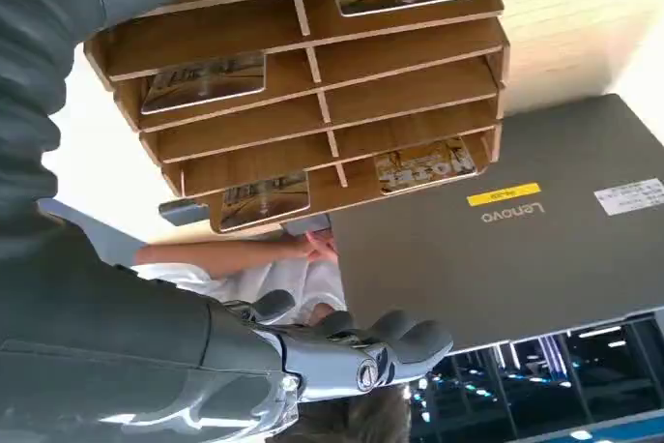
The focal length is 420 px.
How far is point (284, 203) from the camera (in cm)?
24.1
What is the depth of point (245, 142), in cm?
23.6
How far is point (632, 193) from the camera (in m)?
0.393
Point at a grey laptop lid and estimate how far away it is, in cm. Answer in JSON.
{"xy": [505, 268], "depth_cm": 37.2}
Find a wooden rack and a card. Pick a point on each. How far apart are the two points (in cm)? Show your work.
Wooden rack: at (385, 61), depth ≈ 21.7 cm
Card: at (216, 79), depth ≈ 18.9 cm
Offset in the image plane ≈ 8.1 cm
Depth offset = 21.7 − 18.9 = 2.8 cm
Total distance = √(offset in the image plane² + depth offset²) = √(8.1² + 2.8²) = 8.6 cm
